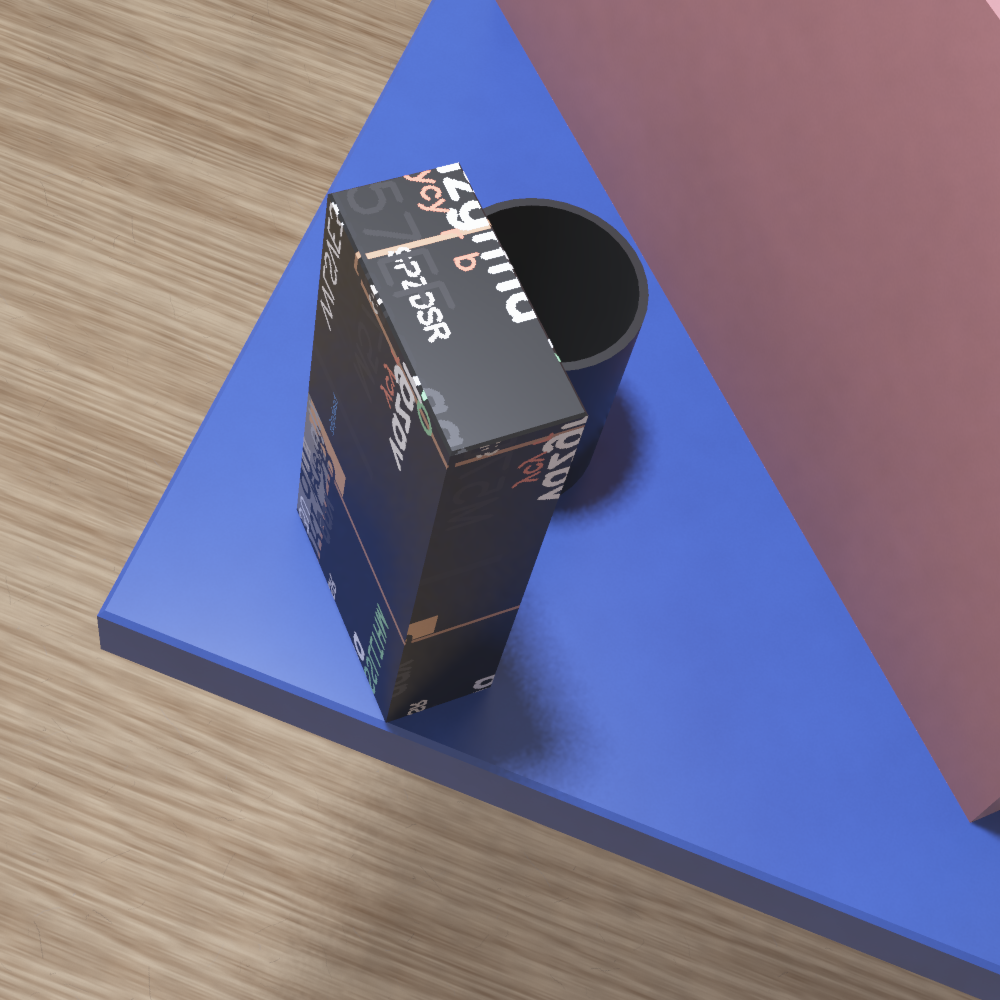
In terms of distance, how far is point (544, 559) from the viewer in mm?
601

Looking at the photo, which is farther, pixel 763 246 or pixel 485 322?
pixel 763 246

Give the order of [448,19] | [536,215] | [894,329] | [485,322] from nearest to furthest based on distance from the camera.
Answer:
[485,322] < [894,329] < [536,215] < [448,19]

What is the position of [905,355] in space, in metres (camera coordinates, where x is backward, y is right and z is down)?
(-0.528, 0.122, -0.043)

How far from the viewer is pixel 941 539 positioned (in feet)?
1.774

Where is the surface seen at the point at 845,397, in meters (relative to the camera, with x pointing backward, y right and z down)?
(-0.567, 0.111, -0.033)

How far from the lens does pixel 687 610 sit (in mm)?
599

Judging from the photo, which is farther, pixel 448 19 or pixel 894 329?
pixel 448 19

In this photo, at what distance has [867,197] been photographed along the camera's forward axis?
52.2 centimetres

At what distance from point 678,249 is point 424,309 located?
0.227 meters

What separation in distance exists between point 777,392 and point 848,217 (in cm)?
8.8

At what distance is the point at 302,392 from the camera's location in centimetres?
61.9

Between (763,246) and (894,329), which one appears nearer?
(894,329)

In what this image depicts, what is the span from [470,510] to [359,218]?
0.079 m

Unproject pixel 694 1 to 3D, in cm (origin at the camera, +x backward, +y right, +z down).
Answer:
(-57.9, 6.4, -16.4)

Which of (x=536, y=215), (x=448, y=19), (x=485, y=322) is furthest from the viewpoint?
(x=448, y=19)

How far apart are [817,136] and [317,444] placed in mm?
179

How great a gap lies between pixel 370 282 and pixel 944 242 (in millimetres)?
167

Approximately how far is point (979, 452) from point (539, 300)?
0.556ft

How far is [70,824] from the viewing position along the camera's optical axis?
1483 mm

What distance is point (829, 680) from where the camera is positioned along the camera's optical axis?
0.594m

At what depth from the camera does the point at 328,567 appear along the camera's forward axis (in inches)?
22.62

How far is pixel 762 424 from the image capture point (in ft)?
2.048
